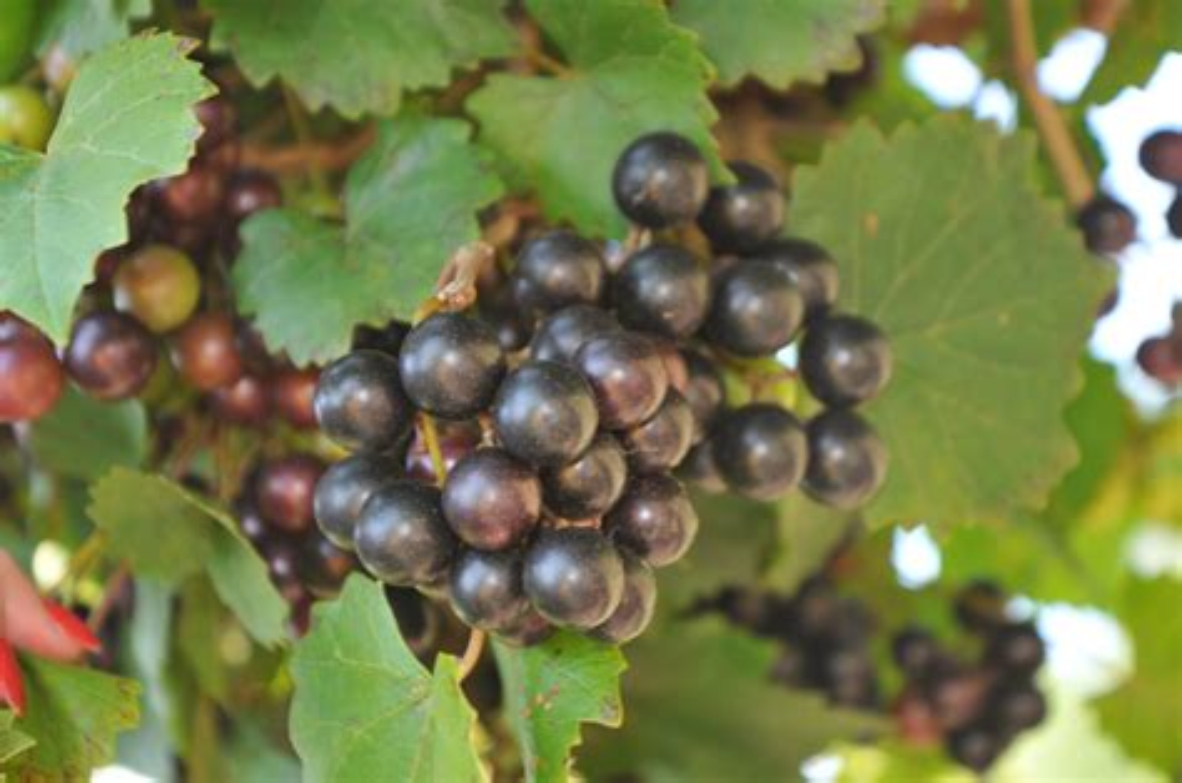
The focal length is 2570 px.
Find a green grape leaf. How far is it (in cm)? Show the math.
Location: (958, 312)
Edges: (913, 128), (1003, 517)
Apparent size = sqrt((1003 - 913)^2 + (517 - 128)^2) = 399 px
Actual size: about 10.0 cm
Distance from the camera = focal length * actual size / apparent size = 2570 * 10.0 / 399 = 64.4 cm
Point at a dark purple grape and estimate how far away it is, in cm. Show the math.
Location: (452, 365)
Edges: (450, 417), (452, 312)
Apparent size = sqrt((452 - 450)^2 + (417 - 312)^2) = 105 px
Actual size: about 2.1 cm
Distance from the camera = focal length * actual size / apparent size = 2570 * 2.1 / 105 = 51.4 cm
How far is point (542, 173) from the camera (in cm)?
59.5
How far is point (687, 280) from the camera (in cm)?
55.1
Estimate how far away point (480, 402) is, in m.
0.514
